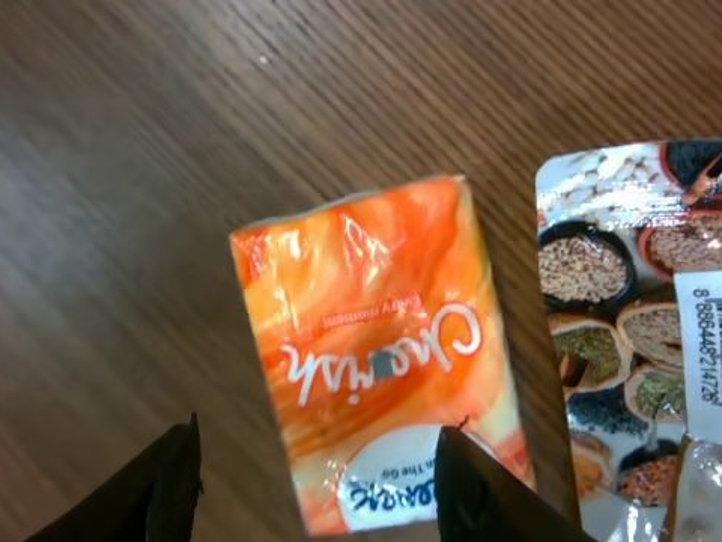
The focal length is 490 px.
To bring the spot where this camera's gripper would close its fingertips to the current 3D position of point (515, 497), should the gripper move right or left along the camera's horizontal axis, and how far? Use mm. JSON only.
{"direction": "right", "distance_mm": 30}

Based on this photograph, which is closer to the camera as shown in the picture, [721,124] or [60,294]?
[721,124]

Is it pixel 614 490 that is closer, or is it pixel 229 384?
pixel 614 490

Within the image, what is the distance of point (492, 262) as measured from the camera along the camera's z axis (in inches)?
4.93

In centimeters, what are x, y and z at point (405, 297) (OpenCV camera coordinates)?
(0.9, 0.5, 9.9)

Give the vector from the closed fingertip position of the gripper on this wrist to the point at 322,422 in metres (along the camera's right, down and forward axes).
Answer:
(0.001, -0.003, 0.008)

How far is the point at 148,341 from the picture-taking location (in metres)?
0.137

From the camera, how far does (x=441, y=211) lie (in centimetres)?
9.9

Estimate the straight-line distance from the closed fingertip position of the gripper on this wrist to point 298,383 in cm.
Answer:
1.4

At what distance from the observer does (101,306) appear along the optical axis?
0.137 m

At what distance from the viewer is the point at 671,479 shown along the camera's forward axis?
11.0 centimetres

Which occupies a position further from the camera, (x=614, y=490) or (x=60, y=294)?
(x=60, y=294)

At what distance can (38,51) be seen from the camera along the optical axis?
0.128m

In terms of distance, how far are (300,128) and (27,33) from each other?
8.4cm

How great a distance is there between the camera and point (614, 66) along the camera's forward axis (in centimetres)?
11.7

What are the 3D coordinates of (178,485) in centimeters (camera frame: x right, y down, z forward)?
(-3.1, 3.7, 8.0)

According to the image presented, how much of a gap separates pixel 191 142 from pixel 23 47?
2.26 inches

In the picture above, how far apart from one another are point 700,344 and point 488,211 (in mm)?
51

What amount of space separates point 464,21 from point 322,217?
2.41 inches

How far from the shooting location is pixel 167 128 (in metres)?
0.128

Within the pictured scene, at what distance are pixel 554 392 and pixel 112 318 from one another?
123mm

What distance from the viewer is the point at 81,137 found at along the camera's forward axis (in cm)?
13.1

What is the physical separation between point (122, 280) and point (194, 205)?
0.104 ft

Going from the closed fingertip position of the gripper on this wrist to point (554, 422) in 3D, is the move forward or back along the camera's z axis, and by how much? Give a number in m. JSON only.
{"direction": "forward", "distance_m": 0.035}

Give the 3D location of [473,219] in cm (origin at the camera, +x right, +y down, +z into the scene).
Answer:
(2.2, -1.1, 10.2)
